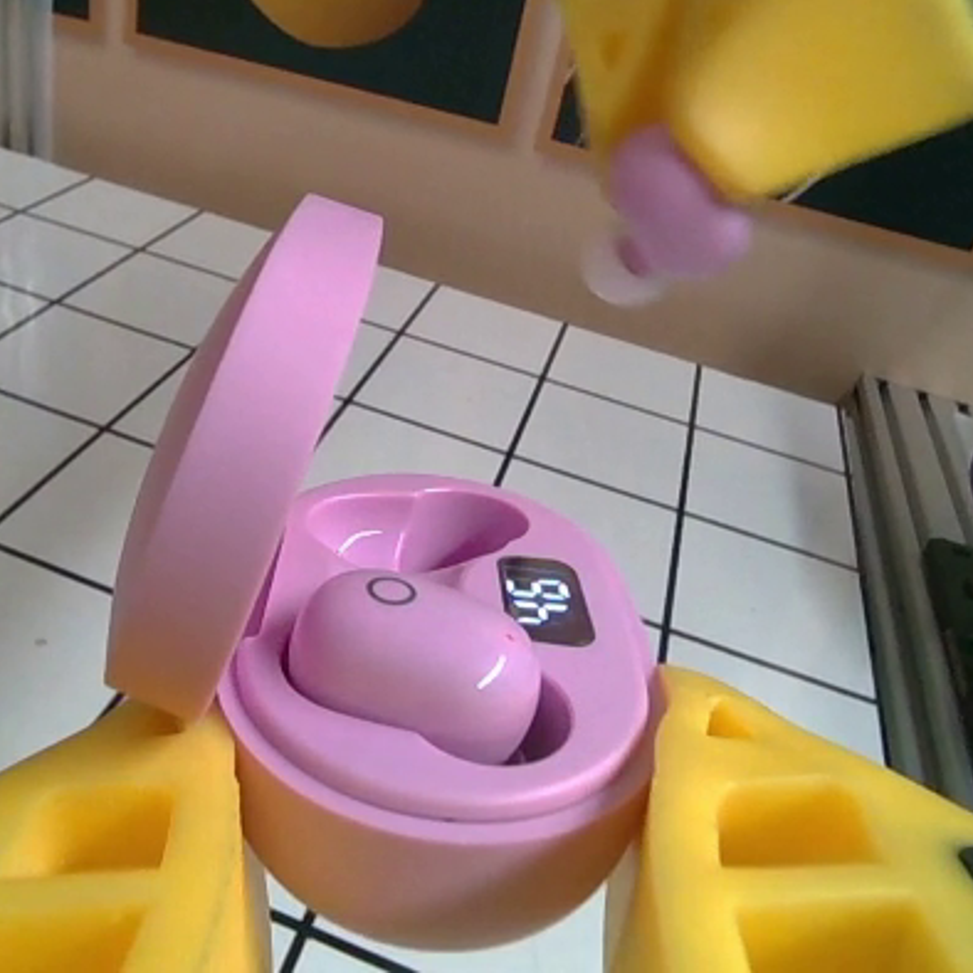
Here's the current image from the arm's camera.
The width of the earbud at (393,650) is 0.5 inches.
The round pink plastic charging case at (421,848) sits 2.8 inches from the camera.
